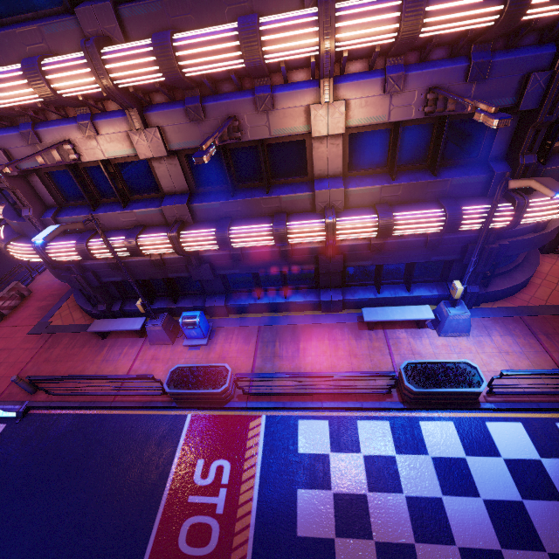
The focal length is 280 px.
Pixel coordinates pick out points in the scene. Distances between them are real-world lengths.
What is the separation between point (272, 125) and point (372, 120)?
262cm

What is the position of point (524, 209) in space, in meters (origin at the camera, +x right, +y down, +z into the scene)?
(6.73, -1.93, 7.68)

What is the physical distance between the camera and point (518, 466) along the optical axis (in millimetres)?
7297

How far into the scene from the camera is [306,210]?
9031mm

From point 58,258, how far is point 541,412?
53.8 ft

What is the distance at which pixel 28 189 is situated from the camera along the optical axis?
941cm

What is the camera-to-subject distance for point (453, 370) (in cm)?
848

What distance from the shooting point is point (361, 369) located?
9.77 m

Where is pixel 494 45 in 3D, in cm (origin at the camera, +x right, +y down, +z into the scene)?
(483, -524, 627)

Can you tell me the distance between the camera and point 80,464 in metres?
8.80

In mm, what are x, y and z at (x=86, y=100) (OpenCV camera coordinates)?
(-5062, -4696, 7312)

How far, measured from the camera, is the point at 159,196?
9.65 meters

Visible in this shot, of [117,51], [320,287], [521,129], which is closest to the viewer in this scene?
[117,51]

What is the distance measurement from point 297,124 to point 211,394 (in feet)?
27.8

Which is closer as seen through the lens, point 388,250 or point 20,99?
point 20,99

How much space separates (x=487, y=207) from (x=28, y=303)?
69.9 ft

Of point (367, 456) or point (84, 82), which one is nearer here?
point (84, 82)

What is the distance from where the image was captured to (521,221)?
26.4ft

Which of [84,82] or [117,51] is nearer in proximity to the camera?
[117,51]

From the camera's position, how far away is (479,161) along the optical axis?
27.0ft

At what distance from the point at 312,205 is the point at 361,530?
8762 millimetres

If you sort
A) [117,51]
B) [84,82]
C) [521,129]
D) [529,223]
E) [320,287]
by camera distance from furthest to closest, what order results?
[320,287]
[529,223]
[521,129]
[84,82]
[117,51]

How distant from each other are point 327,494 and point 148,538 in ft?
15.6
